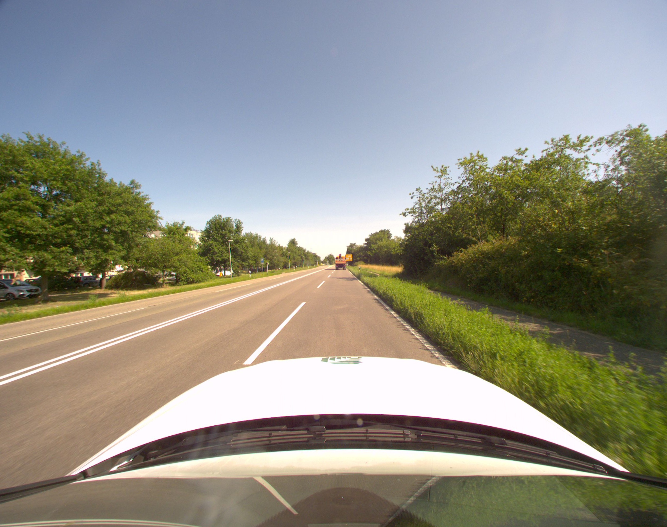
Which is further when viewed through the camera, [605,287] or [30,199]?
[30,199]

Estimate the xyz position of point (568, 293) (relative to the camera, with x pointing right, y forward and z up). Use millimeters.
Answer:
(6650, 7192, -893)

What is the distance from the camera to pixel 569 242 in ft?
24.1

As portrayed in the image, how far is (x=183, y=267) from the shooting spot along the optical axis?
33.3 metres

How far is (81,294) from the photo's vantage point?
24.8 meters

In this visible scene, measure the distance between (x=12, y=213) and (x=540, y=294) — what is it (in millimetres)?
26356

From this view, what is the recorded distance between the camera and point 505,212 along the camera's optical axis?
15.2 meters

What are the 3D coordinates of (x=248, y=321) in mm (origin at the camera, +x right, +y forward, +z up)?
(-2411, 6732, -1586)

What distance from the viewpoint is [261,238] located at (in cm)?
7511

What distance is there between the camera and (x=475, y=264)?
1184cm

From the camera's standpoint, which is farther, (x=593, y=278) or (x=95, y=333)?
(x=593, y=278)

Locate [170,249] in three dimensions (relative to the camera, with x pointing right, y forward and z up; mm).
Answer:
(-17823, 26468, 1352)

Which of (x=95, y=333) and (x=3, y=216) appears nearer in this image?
(x=95, y=333)

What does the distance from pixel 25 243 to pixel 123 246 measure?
445 centimetres

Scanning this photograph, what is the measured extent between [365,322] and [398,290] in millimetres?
3110

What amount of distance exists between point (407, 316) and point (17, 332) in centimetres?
1046

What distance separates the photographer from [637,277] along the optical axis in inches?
229

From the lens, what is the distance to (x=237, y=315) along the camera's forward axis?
24.8 ft

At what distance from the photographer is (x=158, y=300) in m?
12.6

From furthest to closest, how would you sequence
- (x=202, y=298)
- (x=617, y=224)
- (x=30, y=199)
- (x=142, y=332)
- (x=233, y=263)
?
(x=233, y=263) > (x=30, y=199) > (x=202, y=298) > (x=617, y=224) > (x=142, y=332)

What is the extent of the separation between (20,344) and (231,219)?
139 ft

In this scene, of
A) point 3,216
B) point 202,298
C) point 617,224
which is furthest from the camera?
point 3,216

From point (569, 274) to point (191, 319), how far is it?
436 inches
